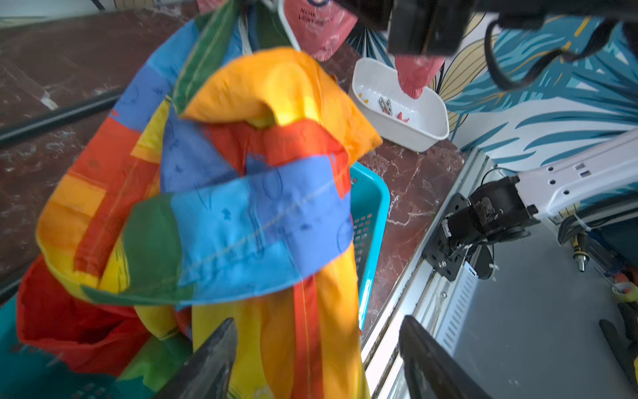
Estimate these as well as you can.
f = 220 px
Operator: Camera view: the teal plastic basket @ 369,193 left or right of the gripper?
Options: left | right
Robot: right
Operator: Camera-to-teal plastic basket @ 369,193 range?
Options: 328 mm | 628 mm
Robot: 328 mm
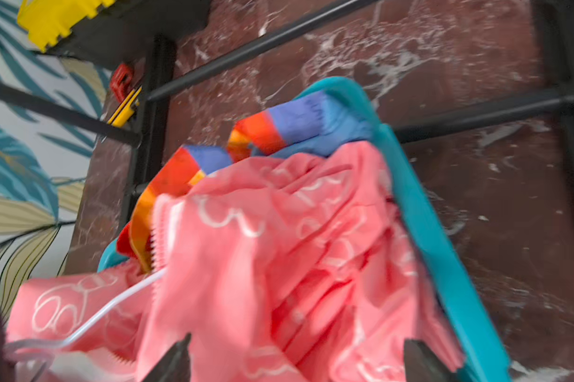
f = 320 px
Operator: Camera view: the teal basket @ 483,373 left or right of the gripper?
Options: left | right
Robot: right
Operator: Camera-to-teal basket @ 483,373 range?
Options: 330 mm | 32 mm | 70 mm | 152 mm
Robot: 152 mm
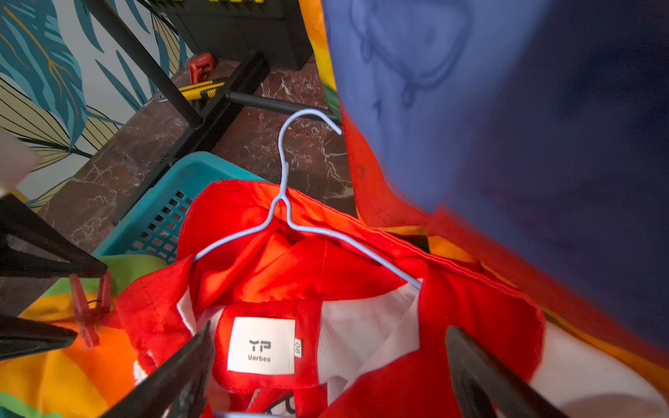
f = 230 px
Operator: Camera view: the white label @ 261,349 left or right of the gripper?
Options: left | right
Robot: left
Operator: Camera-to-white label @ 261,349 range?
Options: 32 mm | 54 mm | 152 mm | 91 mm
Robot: 152 mm
